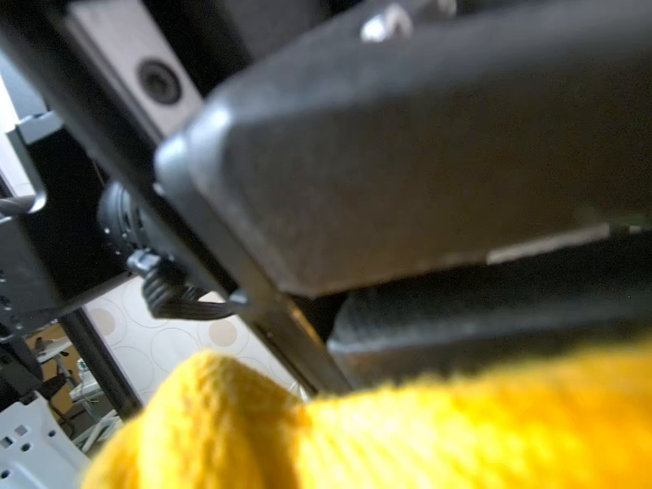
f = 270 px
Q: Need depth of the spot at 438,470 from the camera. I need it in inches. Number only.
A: 1.2
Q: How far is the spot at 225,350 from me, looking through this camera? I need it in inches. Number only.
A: 22.1
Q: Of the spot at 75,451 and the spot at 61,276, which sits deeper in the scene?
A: spot at 75,451
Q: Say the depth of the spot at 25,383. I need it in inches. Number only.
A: 9.9
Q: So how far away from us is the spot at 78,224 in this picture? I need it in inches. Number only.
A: 4.3
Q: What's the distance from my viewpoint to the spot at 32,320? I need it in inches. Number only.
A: 4.2
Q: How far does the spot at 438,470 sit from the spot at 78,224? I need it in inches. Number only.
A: 5.6
